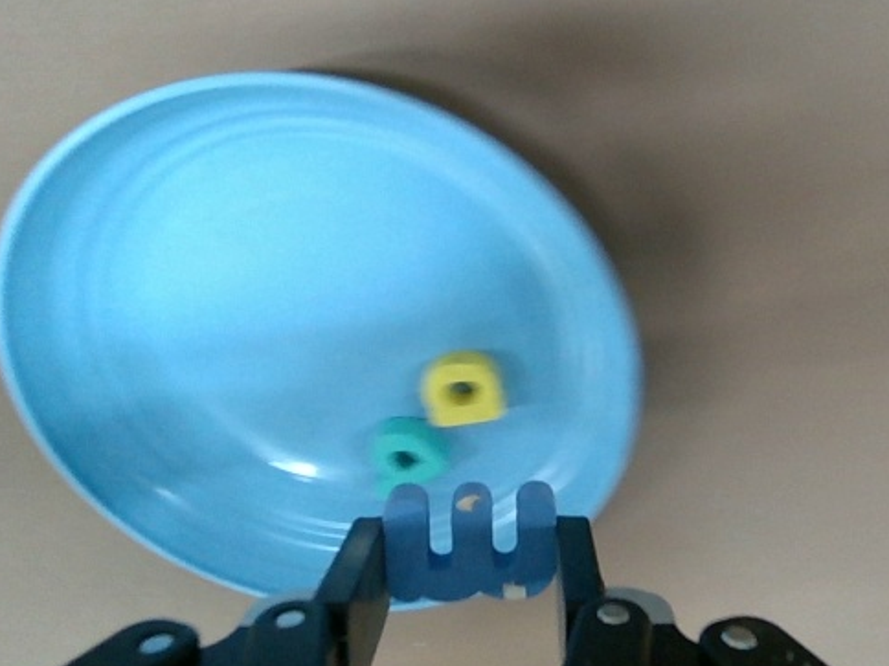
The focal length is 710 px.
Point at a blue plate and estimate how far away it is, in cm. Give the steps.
Position in the image: (197, 298)
Endpoints: (8, 388), (605, 257)
Size in the image = √((605 - 8)² + (388 - 257)²) = 611 px
Real size ≈ 19.3 cm
Depth = focal length · real size / size in the image = 710 · 19.3 / 611 = 22.4 cm
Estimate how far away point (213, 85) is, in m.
0.19
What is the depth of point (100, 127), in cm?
18.5
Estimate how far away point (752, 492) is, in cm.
26.7
